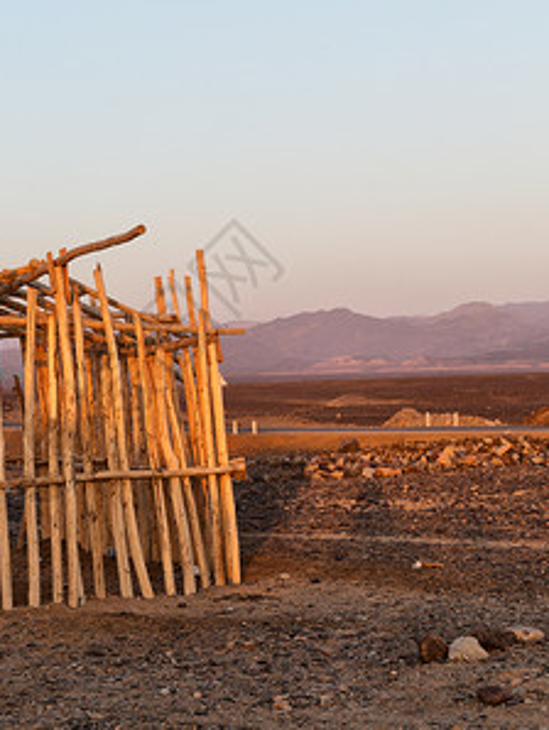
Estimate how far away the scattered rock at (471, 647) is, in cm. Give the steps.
Edge pixels: (447, 654), (489, 654)
Actual size ≈ 31.4 cm
Size in the image = 489 − 447 = 42 px
Focal length ≈ 1200 px
Distance from the camera = focal length × actual size / size in the image = 1200 × 31.4 / 42 = 897.1 cm
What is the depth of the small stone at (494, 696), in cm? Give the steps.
Edge pixels: (475, 695), (512, 695)
Actual size ≈ 24.9 cm
Size in the image = 512 − 475 = 37 px
Distance from the camera = focal length × actual size / size in the image = 1200 × 24.9 / 37 = 807.6 cm
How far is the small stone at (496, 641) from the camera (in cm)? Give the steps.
Edge pixels: (473, 636), (512, 633)
Actual size ≈ 30.3 cm
Size in the image = √((512 − 473)² + (636 − 633)²) = 39 px
Distance from the camera = focal length × actual size / size in the image = 1200 × 30.3 / 39 = 932.3 cm
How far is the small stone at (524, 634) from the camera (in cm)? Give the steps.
Edge pixels: (507, 631), (545, 636)
Actual size ≈ 30.4 cm
Size in the image = √((545 − 507)² + (636 − 631)²) = 38 px
Distance from the camera = focal length × actual size / size in the image = 1200 × 30.4 / 38 = 960.0 cm
